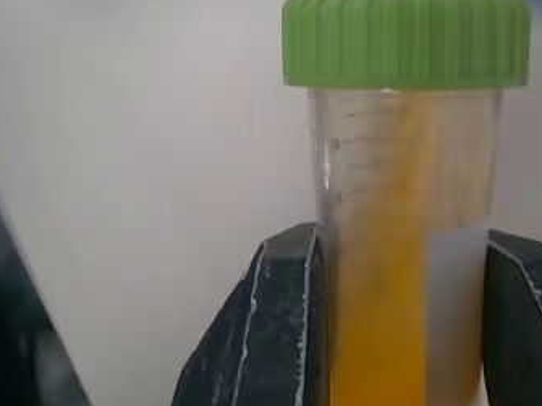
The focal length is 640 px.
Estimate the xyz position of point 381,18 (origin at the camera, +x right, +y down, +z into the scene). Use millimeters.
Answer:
(13, -22, 76)

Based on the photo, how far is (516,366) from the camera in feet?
0.247

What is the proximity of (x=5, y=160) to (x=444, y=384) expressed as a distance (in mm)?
207

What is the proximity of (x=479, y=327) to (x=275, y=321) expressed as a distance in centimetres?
3.4

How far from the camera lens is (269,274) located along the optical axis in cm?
8.0

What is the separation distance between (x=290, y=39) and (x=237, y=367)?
44 millimetres

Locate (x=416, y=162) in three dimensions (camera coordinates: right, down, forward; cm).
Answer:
(1.8, -0.5, 7.9)

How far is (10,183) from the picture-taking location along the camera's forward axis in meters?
0.244

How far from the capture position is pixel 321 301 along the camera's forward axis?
0.081 metres

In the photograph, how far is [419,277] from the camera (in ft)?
0.266

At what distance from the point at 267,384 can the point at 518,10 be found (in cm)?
5.6

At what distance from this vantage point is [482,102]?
8.2 cm

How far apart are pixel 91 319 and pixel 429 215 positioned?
156 millimetres

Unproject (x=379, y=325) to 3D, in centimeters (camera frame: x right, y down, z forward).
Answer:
(1.4, 1.6, 8.4)

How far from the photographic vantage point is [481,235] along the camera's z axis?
0.085 meters

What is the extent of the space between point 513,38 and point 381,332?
1.67 inches

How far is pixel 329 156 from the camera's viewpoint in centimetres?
8.6

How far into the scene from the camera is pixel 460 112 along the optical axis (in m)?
0.079
